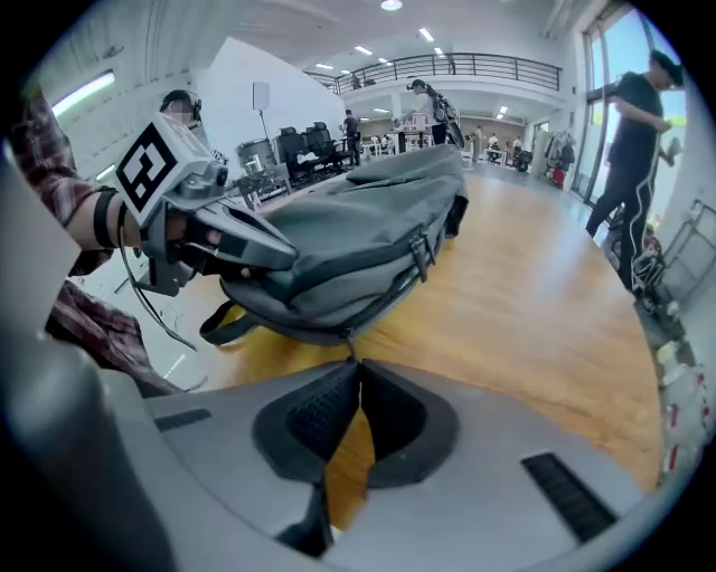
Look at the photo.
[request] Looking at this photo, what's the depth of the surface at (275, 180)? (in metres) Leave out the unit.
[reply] 1.35
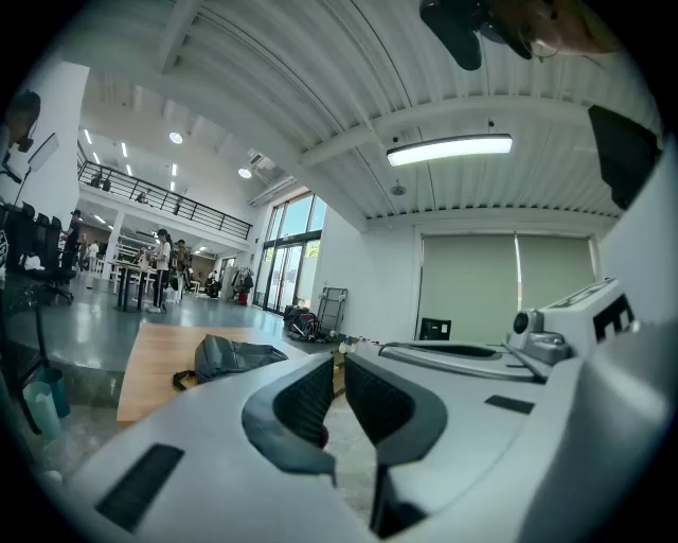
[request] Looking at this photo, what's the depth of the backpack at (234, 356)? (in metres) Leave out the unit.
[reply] 0.65
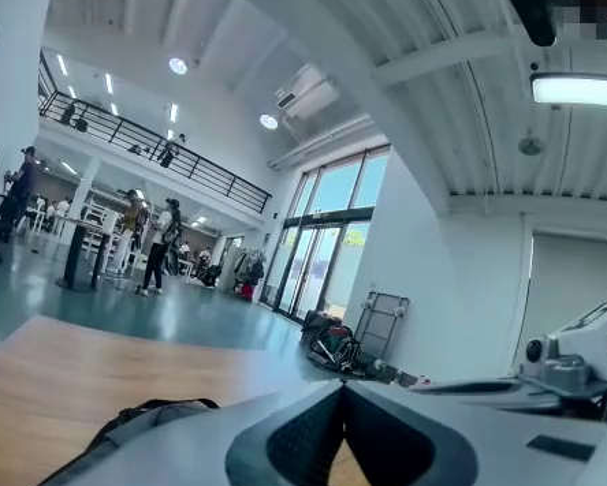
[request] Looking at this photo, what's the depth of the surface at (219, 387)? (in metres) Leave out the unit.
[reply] 0.57
